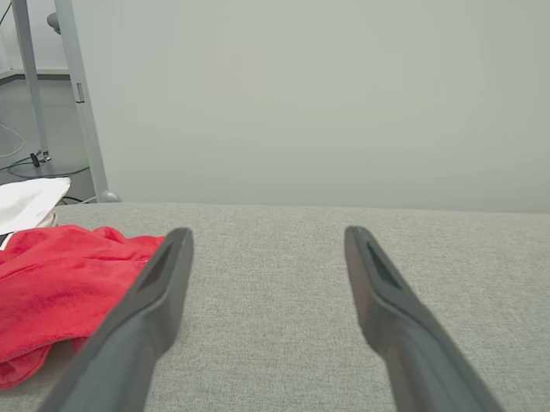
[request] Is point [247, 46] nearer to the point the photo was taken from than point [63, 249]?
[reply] No
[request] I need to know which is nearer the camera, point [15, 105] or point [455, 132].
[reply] point [455, 132]
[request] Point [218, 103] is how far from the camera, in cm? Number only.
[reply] 64.7
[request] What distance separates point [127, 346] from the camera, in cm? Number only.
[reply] 6.6
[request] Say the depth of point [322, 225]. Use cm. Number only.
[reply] 43.3
